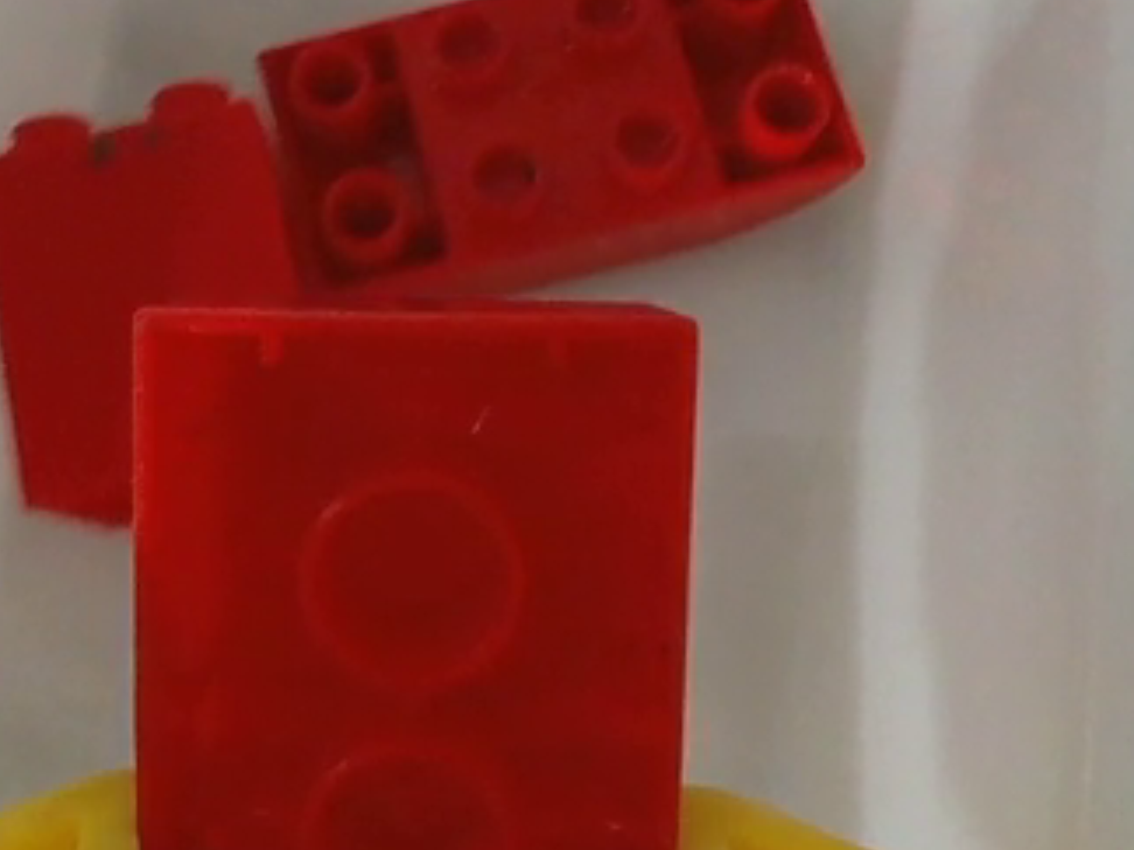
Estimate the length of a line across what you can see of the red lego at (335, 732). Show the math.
Real size ≈ 2.9 cm
Endpoints: (138, 732), (680, 732)
Apparent size = 680 - 138 = 542 px
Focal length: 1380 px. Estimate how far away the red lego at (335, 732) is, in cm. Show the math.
Depth = focal length * real size / apparent size = 1380 * 2.9 / 542 = 7.4 cm
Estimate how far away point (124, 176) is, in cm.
14.6
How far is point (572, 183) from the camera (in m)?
0.153
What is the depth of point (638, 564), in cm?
7.4
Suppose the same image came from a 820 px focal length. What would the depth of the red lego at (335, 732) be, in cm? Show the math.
Depth = focal length * real size / apparent size = 820 * 2.9 / 542 = 4.4 cm
